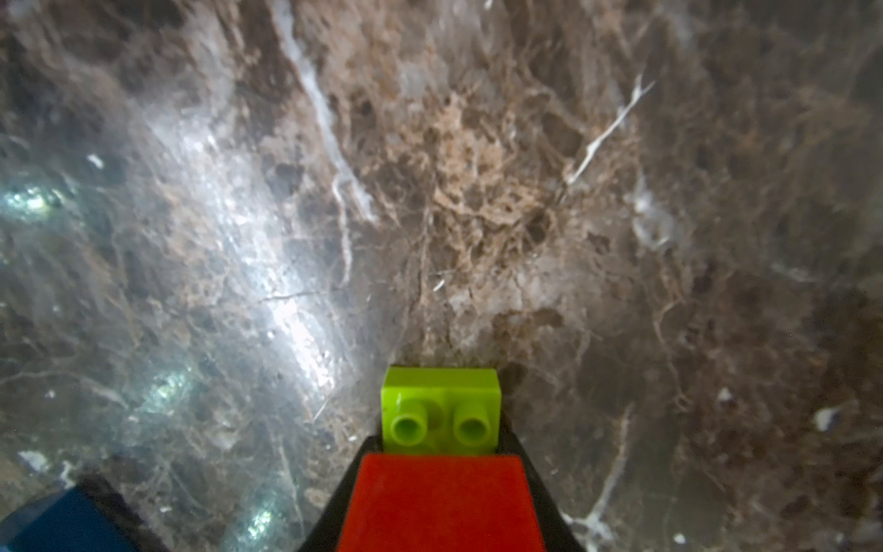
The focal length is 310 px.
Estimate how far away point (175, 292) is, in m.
0.086
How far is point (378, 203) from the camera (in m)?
0.078
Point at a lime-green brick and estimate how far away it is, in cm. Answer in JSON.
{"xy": [439, 405], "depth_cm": 8.2}
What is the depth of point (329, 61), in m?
0.069
